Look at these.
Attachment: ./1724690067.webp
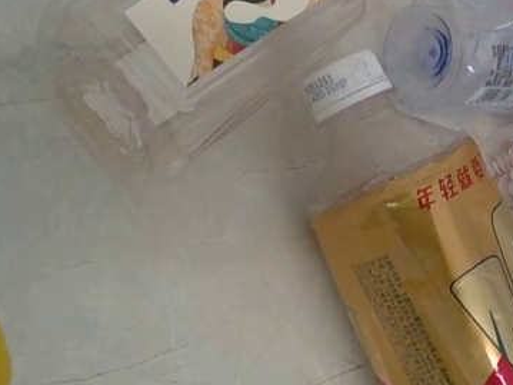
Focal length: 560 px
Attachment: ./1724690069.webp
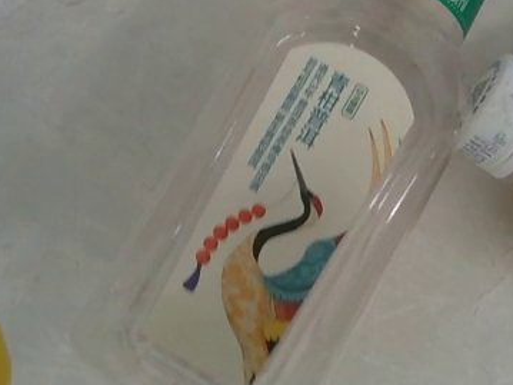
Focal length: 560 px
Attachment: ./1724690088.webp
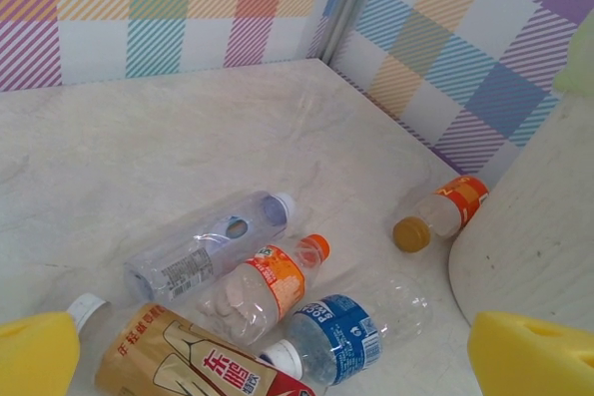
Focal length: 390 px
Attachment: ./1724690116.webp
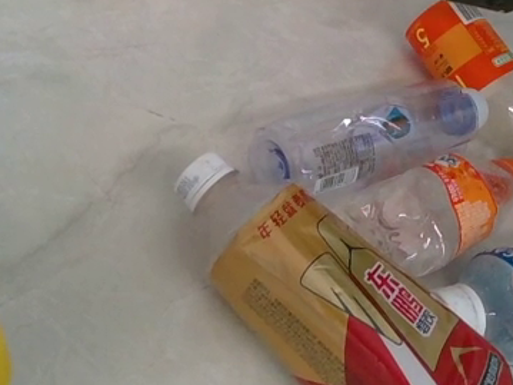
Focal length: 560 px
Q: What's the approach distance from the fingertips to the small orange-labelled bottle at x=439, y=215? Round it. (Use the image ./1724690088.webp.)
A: 14 in
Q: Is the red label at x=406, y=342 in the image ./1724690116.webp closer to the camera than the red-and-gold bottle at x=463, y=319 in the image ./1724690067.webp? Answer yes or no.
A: No
